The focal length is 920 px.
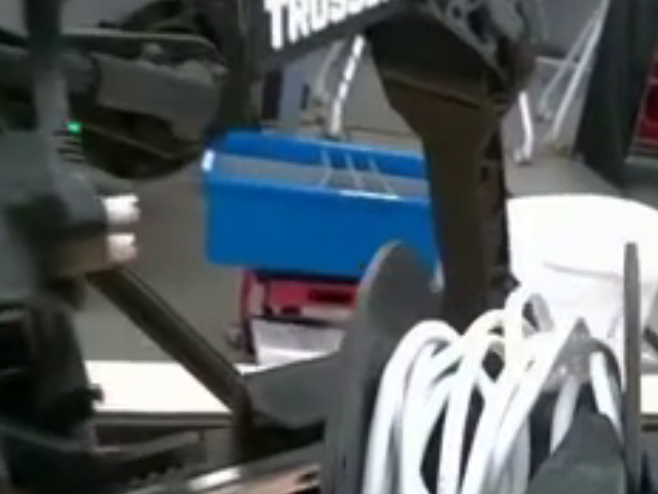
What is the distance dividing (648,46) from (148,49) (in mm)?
4531

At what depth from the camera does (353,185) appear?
6.977 ft

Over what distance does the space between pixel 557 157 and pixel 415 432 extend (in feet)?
16.198

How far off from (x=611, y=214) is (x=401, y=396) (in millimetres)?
1935

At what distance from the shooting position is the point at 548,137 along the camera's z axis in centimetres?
500.9

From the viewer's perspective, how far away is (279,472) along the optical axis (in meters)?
0.223

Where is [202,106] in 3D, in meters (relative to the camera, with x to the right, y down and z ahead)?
(-0.035, -0.041, 0.290)

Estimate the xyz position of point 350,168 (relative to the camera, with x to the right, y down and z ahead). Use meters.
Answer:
(0.062, -0.184, 2.258)

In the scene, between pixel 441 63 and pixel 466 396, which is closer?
pixel 466 396

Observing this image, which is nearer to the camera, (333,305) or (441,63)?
(441,63)

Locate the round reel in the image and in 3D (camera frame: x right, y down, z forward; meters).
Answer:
(375, 432), at (0.006, 0.023, 0.115)

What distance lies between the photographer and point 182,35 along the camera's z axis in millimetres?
284

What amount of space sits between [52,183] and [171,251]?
8.862 ft

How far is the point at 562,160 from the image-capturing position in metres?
4.813

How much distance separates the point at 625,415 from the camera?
9.6 cm

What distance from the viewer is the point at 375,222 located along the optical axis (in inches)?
81.51

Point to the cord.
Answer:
[455,461]

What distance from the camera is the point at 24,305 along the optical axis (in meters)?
0.176
